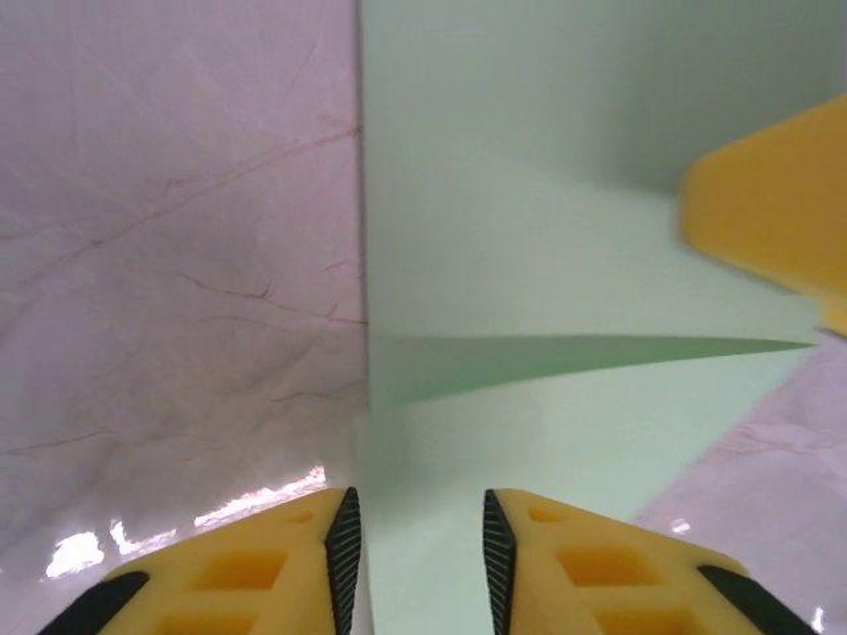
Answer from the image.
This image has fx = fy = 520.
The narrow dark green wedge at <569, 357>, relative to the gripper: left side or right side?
Right.
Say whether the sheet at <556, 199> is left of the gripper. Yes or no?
No.
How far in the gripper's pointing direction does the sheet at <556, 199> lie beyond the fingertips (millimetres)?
65 millimetres.
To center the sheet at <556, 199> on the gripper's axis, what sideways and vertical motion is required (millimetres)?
35 millimetres right and 42 millimetres up.
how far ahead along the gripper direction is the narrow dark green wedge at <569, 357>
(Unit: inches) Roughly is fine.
2 inches.
